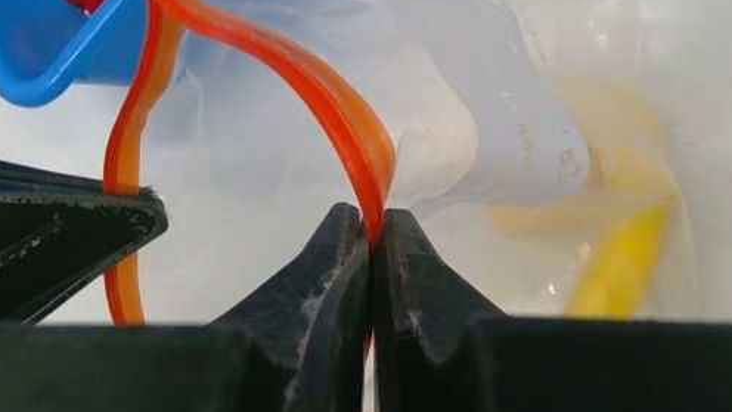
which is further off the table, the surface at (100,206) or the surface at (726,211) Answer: surface at (100,206)
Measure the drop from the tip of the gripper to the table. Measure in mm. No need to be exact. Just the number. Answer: 266
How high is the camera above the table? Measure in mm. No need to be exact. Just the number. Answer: 405
